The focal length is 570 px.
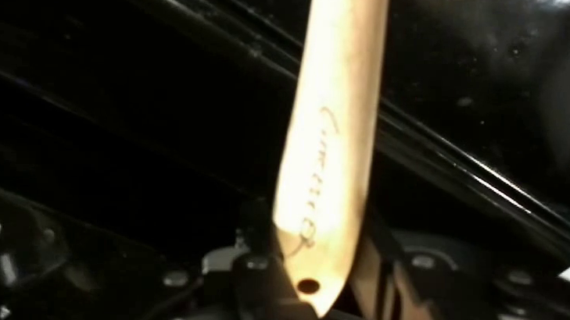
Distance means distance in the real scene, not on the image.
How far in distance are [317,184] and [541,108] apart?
29.7 cm

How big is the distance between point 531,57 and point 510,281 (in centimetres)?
26.9

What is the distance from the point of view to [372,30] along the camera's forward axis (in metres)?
0.157

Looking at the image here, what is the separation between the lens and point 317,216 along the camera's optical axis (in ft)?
0.503

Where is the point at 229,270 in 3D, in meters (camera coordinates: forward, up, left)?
(0.129, -0.025, 0.013)

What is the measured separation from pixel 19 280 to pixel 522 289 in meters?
0.163

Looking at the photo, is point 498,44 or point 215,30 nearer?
point 215,30

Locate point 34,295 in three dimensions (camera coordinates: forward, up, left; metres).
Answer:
(0.199, -0.050, 0.092)

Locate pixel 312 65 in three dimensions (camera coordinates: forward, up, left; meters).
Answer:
(0.157, 0.025, -0.007)

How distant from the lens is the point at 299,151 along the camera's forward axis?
0.155 metres

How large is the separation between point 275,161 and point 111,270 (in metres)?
0.141

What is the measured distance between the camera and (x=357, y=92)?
0.155 metres

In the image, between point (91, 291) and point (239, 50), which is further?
point (239, 50)

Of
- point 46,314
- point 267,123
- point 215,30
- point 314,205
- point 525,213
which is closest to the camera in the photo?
point 314,205

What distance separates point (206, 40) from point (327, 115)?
0.184 m

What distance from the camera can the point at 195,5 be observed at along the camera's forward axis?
31.1 cm

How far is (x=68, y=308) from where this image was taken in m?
0.207

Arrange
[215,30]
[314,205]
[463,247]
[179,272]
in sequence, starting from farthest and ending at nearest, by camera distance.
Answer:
[463,247] → [215,30] → [314,205] → [179,272]

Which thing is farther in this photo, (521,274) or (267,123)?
(267,123)

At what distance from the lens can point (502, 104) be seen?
0.399 m

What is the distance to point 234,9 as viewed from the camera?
32.4 centimetres

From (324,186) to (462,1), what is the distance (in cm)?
21.2

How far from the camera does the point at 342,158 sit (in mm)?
153
